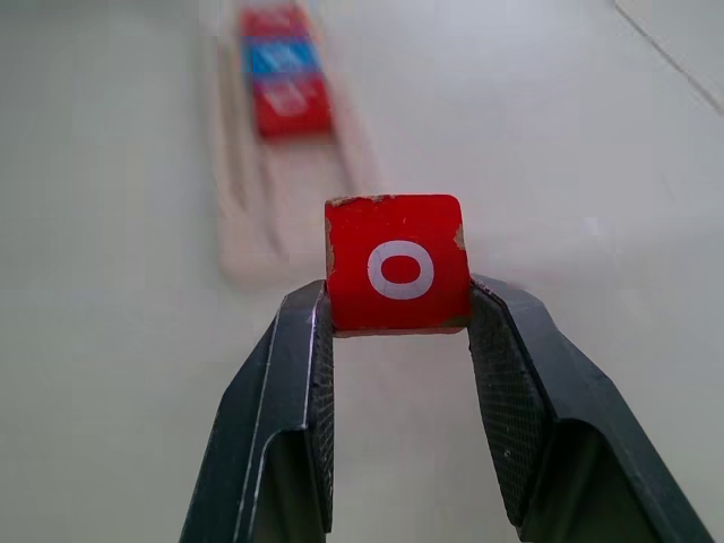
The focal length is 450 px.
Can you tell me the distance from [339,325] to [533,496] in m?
0.048

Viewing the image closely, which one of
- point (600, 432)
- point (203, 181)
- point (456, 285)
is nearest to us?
point (600, 432)

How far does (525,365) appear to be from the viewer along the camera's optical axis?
0.065m

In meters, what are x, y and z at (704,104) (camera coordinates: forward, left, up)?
(0.216, -0.171, 0.082)

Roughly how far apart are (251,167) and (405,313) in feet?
0.373

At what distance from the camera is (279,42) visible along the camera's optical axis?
8.47 inches

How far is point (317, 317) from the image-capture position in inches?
3.12

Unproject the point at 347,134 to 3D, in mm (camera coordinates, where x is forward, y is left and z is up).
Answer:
(195, 4, 60)

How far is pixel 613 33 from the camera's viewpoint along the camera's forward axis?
24.8cm

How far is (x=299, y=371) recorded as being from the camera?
66 millimetres

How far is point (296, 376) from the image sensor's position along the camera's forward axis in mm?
65

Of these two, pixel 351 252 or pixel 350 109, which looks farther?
pixel 350 109

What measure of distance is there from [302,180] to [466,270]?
0.100 m

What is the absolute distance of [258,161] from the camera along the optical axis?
0.603ft

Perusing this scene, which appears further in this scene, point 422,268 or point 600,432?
point 422,268

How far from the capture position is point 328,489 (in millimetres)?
69

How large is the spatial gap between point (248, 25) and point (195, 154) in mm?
84

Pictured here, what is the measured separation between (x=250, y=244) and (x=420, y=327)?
0.086 metres

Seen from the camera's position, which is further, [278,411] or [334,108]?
[334,108]

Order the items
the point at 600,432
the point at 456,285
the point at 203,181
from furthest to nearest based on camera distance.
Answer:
1. the point at 203,181
2. the point at 456,285
3. the point at 600,432

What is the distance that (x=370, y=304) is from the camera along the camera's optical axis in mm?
96

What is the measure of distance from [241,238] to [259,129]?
5.5cm

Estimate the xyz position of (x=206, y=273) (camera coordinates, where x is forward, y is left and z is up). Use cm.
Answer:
(15.5, 5.2, -0.1)
